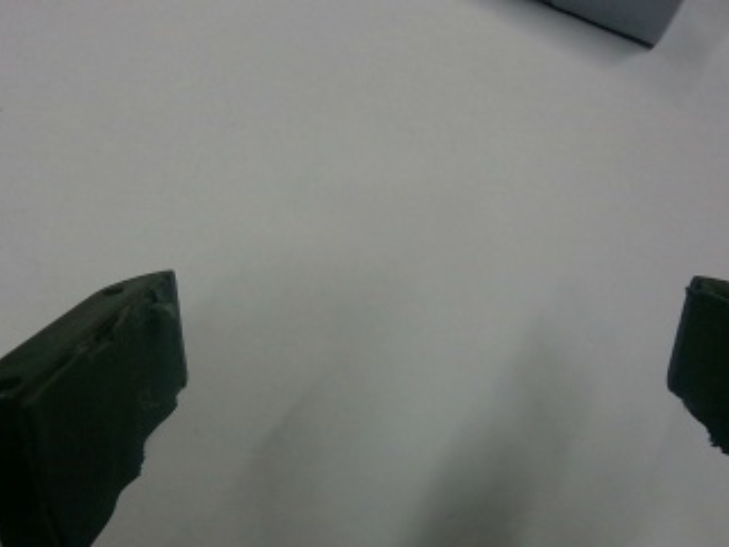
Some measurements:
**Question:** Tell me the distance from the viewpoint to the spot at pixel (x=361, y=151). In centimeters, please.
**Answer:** 17.9 centimeters from the camera.

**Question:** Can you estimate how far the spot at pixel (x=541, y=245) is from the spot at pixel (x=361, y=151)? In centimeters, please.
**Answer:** 7.1 centimeters

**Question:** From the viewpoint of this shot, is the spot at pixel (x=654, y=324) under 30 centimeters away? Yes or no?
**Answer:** Yes

